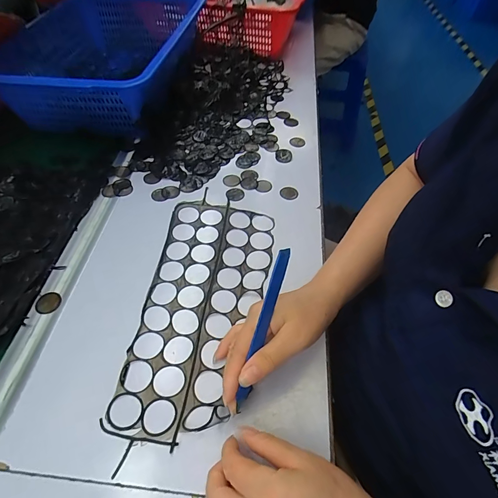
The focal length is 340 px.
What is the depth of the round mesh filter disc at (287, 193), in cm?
52.5
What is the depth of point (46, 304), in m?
0.39
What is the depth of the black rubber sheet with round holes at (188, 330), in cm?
40.1
